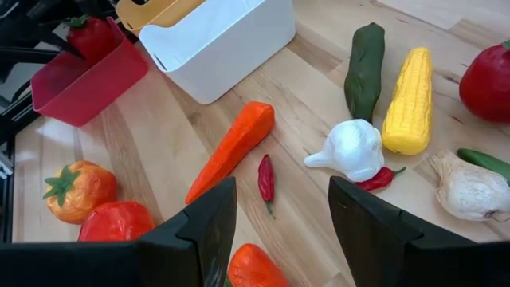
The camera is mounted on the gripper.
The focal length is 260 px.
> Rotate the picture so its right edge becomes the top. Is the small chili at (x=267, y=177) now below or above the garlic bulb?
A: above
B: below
B
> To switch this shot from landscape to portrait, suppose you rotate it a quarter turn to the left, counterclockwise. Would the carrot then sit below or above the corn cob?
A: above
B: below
B
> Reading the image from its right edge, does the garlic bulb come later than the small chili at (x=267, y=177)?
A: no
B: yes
A
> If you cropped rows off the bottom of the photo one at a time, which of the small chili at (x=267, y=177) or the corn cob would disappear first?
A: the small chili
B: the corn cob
A
